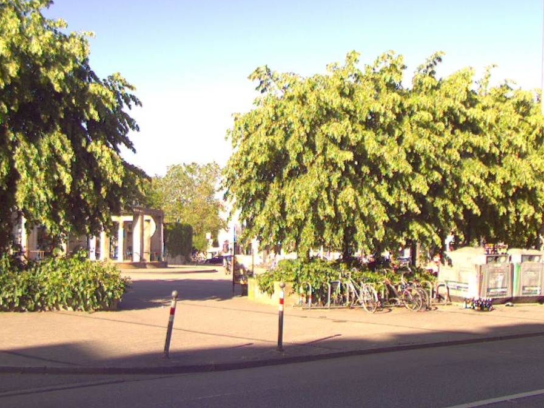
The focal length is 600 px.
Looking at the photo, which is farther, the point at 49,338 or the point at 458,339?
the point at 458,339

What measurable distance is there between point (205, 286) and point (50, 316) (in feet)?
28.8

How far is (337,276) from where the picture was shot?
54.2 feet

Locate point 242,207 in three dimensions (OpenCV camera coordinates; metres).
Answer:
(-0.90, 0.09, 17.20)

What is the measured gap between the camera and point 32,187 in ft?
41.4

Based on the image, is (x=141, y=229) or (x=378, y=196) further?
(x=141, y=229)

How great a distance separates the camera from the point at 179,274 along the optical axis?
2635cm

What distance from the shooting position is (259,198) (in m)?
18.6

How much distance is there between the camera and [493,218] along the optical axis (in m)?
20.7

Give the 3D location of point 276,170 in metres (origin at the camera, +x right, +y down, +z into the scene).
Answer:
(0.08, -0.91, 16.99)

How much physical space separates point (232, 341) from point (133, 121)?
6.95 metres

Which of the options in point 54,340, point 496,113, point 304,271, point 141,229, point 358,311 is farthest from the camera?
point 141,229

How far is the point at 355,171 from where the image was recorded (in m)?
17.9

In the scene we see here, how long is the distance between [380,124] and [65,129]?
873 centimetres

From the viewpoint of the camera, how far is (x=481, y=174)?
64.4ft

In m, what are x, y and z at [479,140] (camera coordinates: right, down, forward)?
(5.99, -1.75, 18.57)

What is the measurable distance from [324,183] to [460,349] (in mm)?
7269

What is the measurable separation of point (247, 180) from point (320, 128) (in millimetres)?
2438

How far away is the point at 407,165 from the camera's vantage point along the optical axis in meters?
18.1

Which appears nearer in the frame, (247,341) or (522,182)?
(247,341)

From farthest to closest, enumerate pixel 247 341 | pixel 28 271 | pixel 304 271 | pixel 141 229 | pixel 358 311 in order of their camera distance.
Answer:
1. pixel 141 229
2. pixel 304 271
3. pixel 358 311
4. pixel 28 271
5. pixel 247 341

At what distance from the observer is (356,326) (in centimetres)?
1199

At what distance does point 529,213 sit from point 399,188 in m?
6.96
